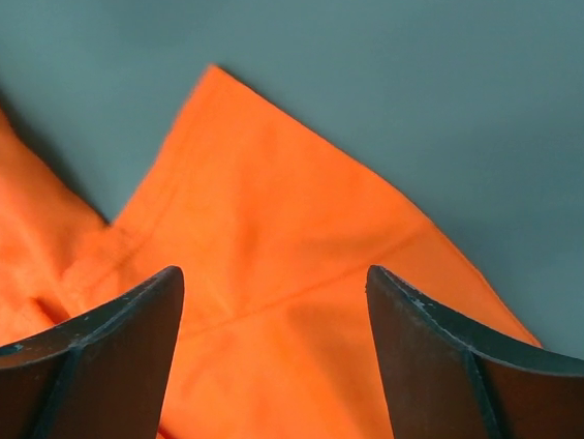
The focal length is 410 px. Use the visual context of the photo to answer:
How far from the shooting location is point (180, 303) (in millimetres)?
148

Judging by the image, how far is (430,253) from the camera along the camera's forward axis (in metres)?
0.194

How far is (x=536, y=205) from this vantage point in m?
0.184

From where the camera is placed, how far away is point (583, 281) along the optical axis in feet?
0.598

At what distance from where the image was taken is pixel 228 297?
217mm

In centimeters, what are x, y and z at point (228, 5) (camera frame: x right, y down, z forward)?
(-3.3, -11.0, 20.8)

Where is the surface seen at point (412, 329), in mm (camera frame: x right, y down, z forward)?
(30, 28, 102)

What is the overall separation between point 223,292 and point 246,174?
64mm

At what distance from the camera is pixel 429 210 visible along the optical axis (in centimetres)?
19.5

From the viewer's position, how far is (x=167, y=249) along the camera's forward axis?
22.4 cm

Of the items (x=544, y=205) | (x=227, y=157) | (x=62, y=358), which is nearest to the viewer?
(x=62, y=358)

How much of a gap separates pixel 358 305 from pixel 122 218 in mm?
140

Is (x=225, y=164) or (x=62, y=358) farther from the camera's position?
(x=225, y=164)

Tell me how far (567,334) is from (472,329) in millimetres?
129

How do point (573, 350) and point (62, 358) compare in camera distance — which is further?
point (573, 350)

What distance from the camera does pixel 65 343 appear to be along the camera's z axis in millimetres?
79

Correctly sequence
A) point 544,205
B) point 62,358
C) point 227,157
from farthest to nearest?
point 227,157, point 544,205, point 62,358

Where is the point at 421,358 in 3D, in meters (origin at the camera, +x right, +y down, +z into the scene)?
(0.031, 0.033, 0.096)

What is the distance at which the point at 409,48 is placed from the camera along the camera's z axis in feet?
0.624

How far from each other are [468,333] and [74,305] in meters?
0.204

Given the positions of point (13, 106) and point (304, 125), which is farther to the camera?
point (13, 106)

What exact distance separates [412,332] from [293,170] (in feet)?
0.395

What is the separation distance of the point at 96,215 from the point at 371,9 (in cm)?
18.6
